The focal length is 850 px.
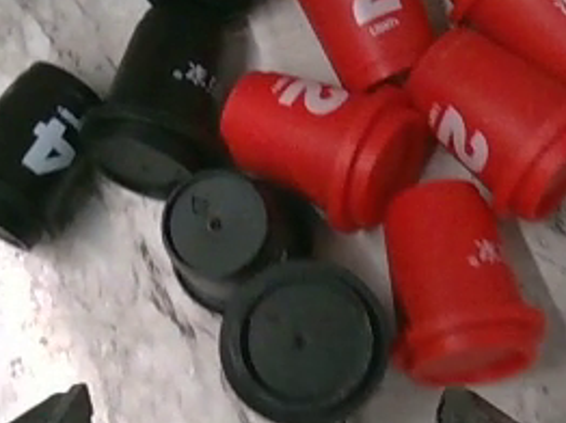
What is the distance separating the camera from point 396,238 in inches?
7.82

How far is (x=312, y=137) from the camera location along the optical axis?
0.654 feet

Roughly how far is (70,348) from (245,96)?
0.268ft

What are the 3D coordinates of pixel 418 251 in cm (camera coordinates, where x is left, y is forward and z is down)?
(-3.1, 19.3, 0.9)

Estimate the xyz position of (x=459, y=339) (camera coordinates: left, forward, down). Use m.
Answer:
(-0.038, 0.183, 0.028)

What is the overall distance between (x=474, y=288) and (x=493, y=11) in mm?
68

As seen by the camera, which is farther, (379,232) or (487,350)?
(379,232)

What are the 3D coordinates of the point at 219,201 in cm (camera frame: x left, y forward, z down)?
(1.4, 18.7, -0.2)

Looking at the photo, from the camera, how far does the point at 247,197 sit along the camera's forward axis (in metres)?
0.19

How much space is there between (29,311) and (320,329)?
3.70 inches

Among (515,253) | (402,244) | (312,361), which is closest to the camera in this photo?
(312,361)

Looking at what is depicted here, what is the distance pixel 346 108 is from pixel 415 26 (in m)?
0.03

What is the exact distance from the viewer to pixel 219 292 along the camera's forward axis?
18.9 centimetres

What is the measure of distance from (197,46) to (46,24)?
0.197ft

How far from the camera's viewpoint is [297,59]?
0.24m

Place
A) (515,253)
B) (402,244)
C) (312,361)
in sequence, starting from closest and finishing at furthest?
(312,361), (402,244), (515,253)

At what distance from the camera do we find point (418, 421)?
209 mm

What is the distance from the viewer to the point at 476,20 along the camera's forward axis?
21.3 centimetres

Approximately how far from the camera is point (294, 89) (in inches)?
8.22

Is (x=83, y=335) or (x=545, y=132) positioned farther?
(x=83, y=335)

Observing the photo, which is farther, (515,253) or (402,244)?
(515,253)

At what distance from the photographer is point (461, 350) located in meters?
0.18

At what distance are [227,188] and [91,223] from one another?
6.3cm
